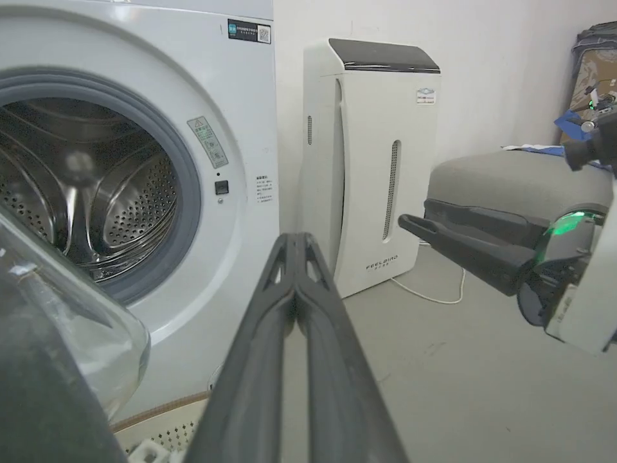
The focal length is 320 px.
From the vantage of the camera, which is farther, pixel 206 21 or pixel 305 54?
pixel 305 54

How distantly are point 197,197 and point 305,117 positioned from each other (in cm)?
53.6

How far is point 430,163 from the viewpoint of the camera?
98.6cm

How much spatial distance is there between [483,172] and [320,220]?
710mm

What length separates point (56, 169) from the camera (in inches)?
26.18

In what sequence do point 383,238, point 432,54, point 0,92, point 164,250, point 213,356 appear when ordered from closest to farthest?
point 0,92 → point 164,250 → point 213,356 → point 383,238 → point 432,54

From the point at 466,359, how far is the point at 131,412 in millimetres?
760

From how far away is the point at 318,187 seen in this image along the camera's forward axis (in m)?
0.944

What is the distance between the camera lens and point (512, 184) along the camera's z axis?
1.121 meters

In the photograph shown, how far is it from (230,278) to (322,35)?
33.32 inches

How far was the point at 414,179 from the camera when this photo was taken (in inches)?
38.45

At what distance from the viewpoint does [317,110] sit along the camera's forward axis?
2.806 ft

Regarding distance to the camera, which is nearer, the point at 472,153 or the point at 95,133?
the point at 95,133

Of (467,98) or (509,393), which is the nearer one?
(509,393)

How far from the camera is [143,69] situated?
39.2 cm

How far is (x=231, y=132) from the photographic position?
1.537 ft

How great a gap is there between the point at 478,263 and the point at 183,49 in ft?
1.393

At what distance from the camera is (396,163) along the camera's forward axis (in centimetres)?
91.6

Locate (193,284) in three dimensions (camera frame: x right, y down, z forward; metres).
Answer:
(-0.199, 0.091, 0.536)

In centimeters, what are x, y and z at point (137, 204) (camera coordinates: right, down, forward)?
(-42.7, -6.8, 76.9)

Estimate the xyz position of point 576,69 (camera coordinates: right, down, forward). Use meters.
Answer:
(1.671, -1.013, 1.881)

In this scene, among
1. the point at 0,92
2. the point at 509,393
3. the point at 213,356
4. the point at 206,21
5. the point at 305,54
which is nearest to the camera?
the point at 0,92

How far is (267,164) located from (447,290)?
838 mm
